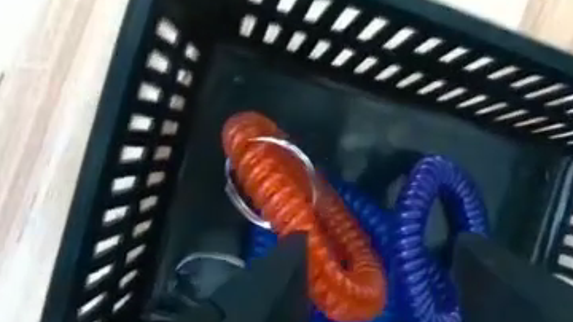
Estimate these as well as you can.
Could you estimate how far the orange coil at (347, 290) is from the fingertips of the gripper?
roughly 0.6 in
